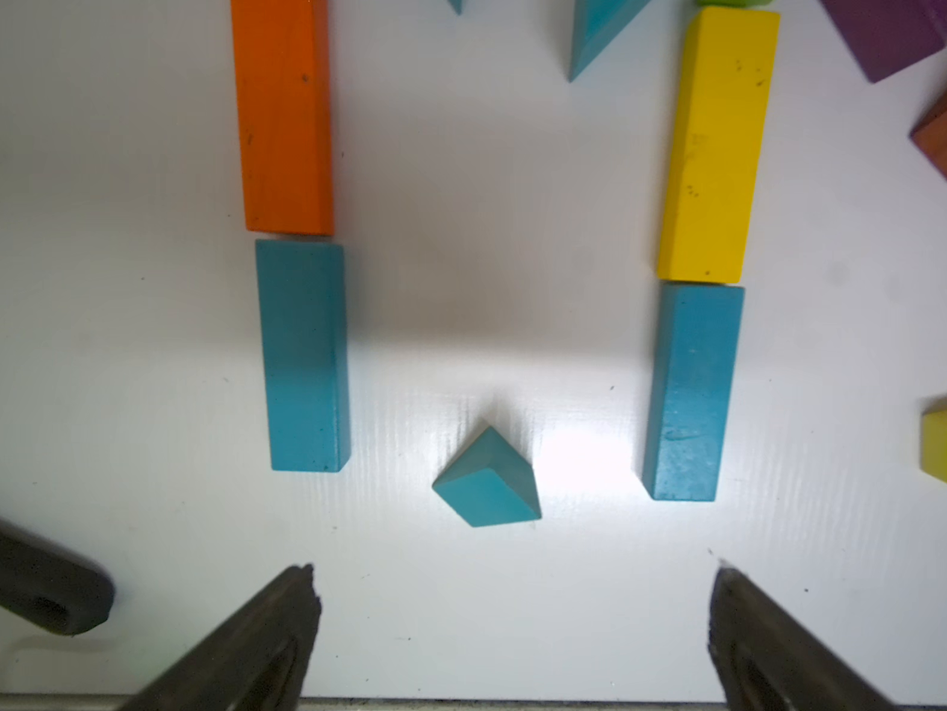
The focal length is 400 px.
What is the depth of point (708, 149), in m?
0.15
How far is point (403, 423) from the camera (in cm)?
18.5
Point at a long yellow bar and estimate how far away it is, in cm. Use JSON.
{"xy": [728, 49], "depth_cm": 14.6}
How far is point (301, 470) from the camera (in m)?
0.17
